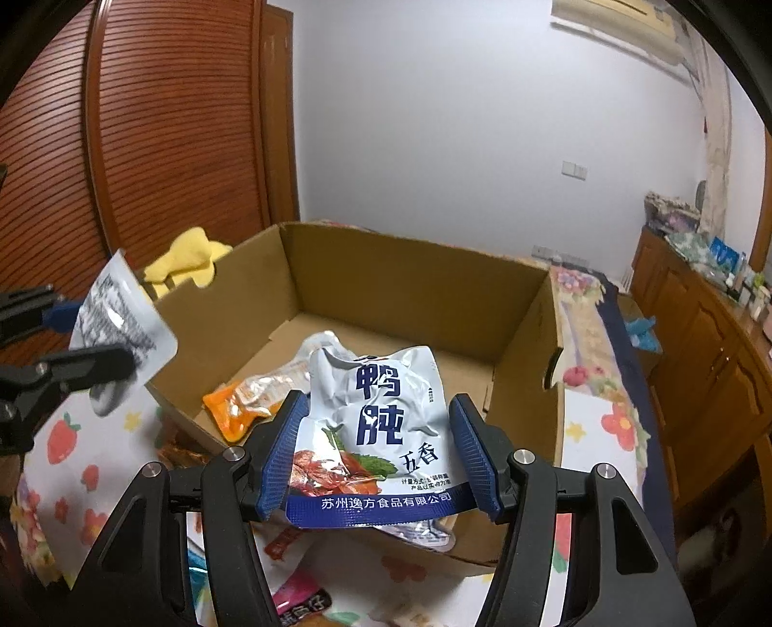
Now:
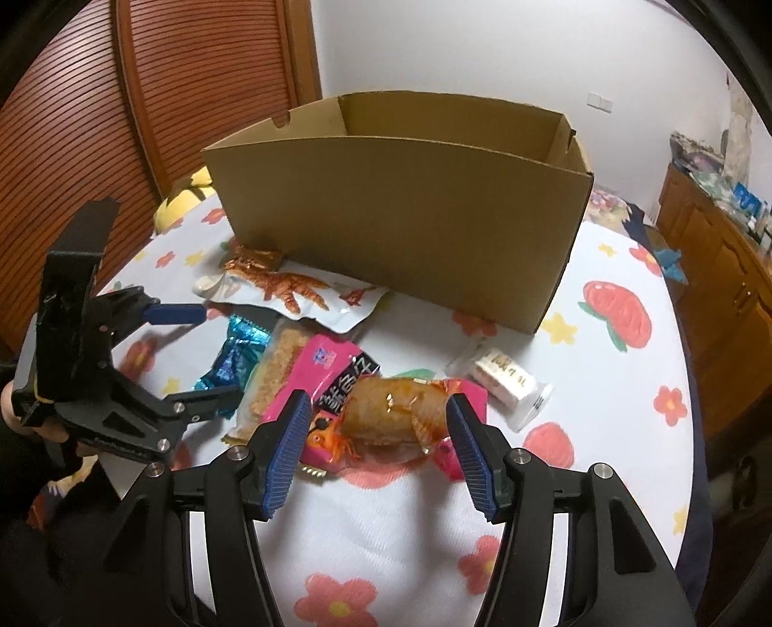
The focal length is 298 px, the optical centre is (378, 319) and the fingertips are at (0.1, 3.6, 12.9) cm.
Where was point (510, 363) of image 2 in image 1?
[428, 621]
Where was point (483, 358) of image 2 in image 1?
[401, 617]
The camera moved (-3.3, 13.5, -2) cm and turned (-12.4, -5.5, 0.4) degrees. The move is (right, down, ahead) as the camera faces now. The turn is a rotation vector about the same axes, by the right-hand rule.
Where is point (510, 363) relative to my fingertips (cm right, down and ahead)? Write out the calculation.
Match in image 1: (428, 621)
Lens distortion: too large to triangulate
Estimated depth ≈ 16.4 cm
Right of the camera ≈ 7.9 cm
Down from the camera ≈ 2.6 cm
Offset = (right, down, depth) - fingertips = (7.9, 2.6, 16.4) - (0.1, 3.6, 12.9) = (7.8, -1.0, 3.5) cm
Between the fingers? no
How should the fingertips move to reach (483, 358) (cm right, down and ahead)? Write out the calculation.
Match in image 1: (401, 617)
Lens distortion: too large to triangulate
Estimated depth ≈ 16.9 cm
Right of the camera ≈ 6.3 cm
Down from the camera ≈ 2.3 cm
Offset = (right, down, depth) - fingertips = (6.3, 2.3, 16.9) - (0.1, 3.6, 12.9) = (6.2, -1.3, 4.0) cm
Between the fingers? no
